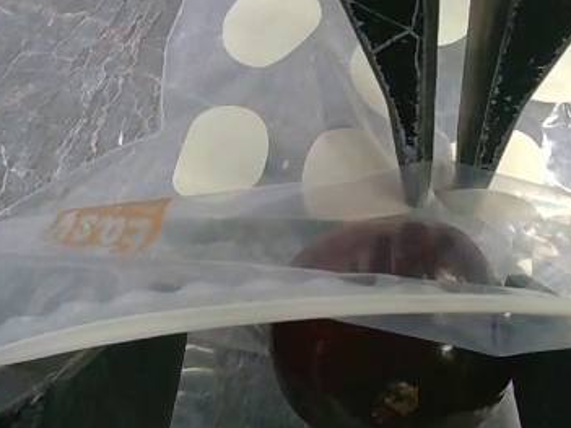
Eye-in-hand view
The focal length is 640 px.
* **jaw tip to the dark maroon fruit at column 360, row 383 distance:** 4 cm
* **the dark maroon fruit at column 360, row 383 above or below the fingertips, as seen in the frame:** below
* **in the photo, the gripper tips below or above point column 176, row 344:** above
